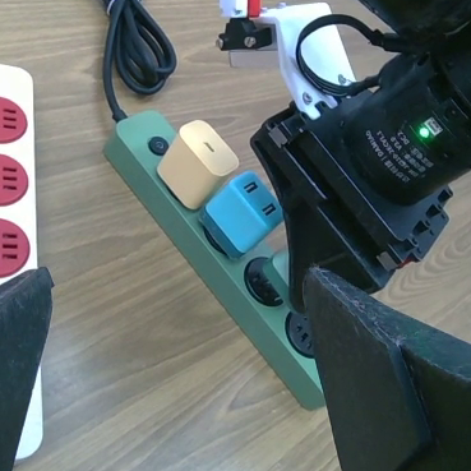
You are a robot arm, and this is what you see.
### Is it a move to the right to line the TCP up with the plug at (243, 212)?
Yes

### Measure the sideways offset of the green power strip from the jaws. Use millimetres. Roughly is fine.
I'd say 44 millimeters left.

### What is the projected distance from the fingertips to the plug at (243, 212) along the approach direction? Use millimetres. Roughly is fine.
120 millimeters ahead.

### How far ahead along the tool axis is the green power strip from the TCP? Use millimetres. Roughly is fine.
About 183 millimeters.

